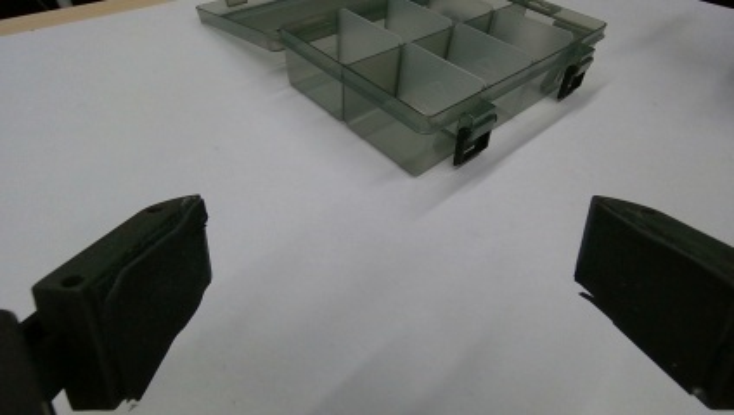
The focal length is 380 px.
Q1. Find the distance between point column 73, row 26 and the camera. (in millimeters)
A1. 306 mm.

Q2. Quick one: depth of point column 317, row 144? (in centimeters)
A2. 22.6 cm.

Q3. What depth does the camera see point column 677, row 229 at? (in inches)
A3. 2.9 in.

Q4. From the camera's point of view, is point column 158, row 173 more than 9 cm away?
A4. Yes.

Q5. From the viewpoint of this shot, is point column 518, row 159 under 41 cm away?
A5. Yes.

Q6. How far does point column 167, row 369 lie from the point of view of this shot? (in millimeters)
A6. 136 mm.

